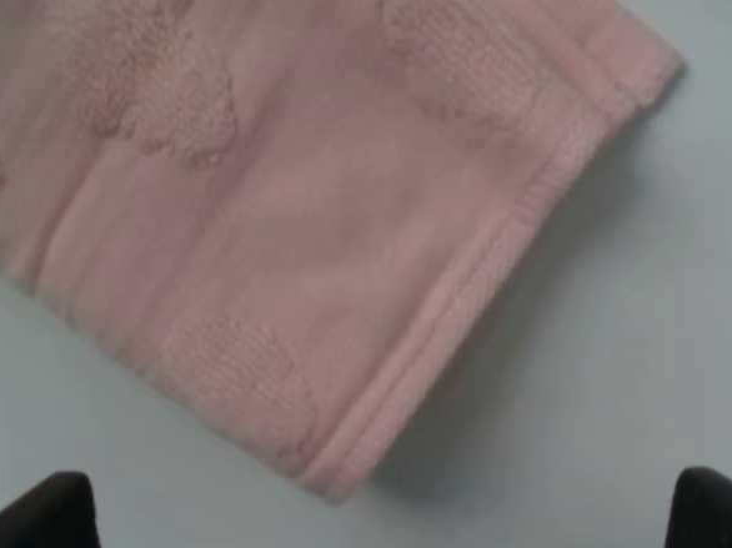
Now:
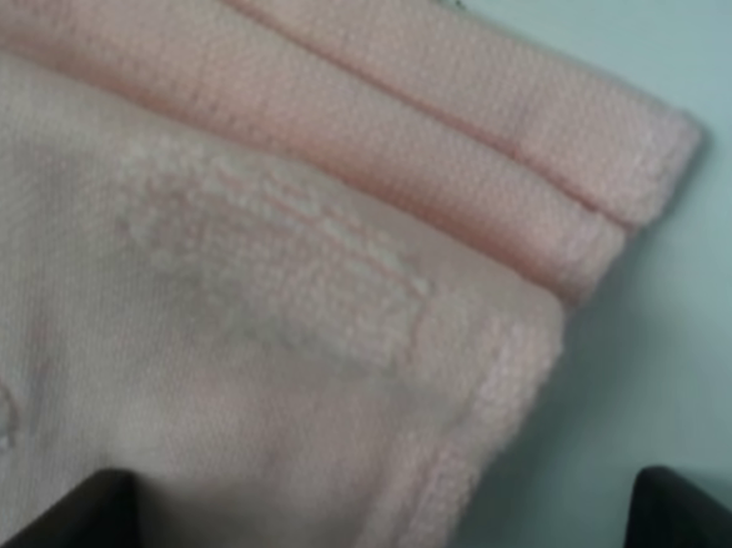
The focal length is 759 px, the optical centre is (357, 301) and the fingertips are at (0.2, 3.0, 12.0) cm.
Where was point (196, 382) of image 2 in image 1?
[371, 135]
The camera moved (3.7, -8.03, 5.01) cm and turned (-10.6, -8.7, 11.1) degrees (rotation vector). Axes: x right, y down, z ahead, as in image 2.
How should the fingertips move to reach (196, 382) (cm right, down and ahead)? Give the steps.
Match in image 1: (371, 135)
Lens distortion: small
Without the rotation = (371, 135) rotated by (10.6, 8.7, -11.1) degrees = (442, -34)
Disparity in y = -34 − 382 = -416 px
Pixels from centre = -34 − 301 = -335 px
Depth = (focal length × move down − pixels from centre × move ahead) / disparity = (759 × (-8.03) − (-335) × 5.01) / (-416) = (-6094.77 − (-1678.35)) / (-416) = -4416.42 / (-416) = 10.6 cm
Right of the camera = (x − centre x) × depth / focal length = (196 − 357) × 10.6 / 759 = -2.2 cm
Down from the camera = (y − centre y) × depth / focal length = (382 − 301) × 10.6 / 759 = 1.1 cm
Offset = (right, down, depth) − fingertips = (-2.2, 1.1, 10.6) − (0.2, 3.0, 12.0) = (-2.4, -1.9, -1.4) cm
If I closed now, would that point be between the fingertips? no
